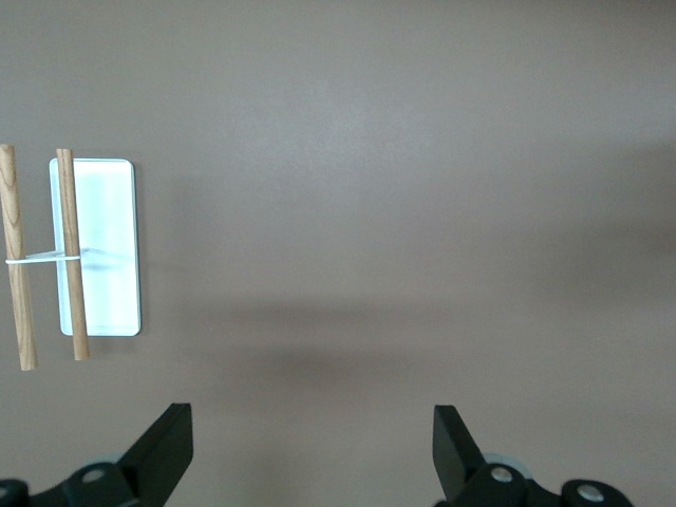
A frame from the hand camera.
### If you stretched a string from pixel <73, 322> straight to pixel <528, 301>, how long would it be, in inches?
about 22.7 inches

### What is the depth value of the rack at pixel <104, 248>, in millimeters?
about 549 millimeters

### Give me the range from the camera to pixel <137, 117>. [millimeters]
about 529 millimeters

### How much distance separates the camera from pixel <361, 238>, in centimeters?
about 55.5 centimeters

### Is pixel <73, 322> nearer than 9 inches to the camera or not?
no

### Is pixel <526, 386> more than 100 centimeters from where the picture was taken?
no

